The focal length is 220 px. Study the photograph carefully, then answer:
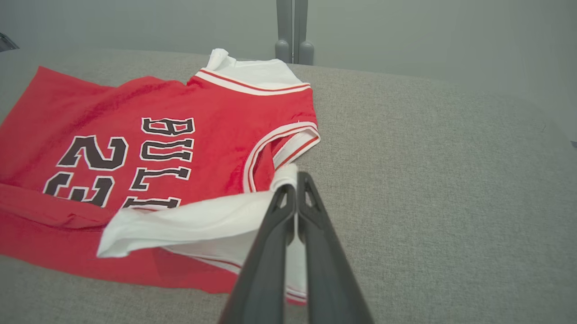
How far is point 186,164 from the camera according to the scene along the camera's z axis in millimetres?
231

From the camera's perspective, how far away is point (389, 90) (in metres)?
0.322

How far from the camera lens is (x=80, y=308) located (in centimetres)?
17.6

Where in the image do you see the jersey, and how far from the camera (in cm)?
(117,113), 26.6 cm

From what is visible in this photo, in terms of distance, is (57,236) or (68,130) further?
(68,130)

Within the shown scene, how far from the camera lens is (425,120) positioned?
0.940ft

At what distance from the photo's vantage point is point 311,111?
0.274 meters

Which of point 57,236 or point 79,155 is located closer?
point 57,236

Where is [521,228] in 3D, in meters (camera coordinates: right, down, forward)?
(0.237, 0.069, 0.215)

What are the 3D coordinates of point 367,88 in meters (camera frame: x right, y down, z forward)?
(0.116, -0.107, 0.324)

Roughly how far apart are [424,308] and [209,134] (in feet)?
0.868

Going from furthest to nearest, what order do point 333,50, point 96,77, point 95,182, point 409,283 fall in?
point 333,50 → point 96,77 → point 95,182 → point 409,283

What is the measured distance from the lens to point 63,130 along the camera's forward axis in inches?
9.71

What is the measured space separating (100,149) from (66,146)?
0.042 meters

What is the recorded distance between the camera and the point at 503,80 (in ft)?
1.890

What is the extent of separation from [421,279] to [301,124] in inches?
7.45

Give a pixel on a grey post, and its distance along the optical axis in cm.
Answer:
(285,24), 56.6 cm

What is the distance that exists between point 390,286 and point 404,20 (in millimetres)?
573

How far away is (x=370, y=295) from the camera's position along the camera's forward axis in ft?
0.603
